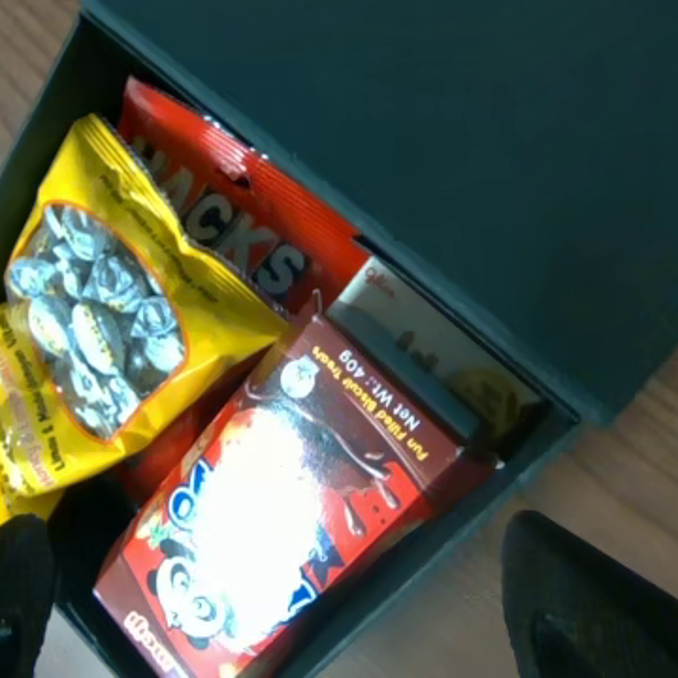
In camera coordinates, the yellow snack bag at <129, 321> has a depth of twenty-two centimetres.
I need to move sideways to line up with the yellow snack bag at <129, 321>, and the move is five centimetres to the left.
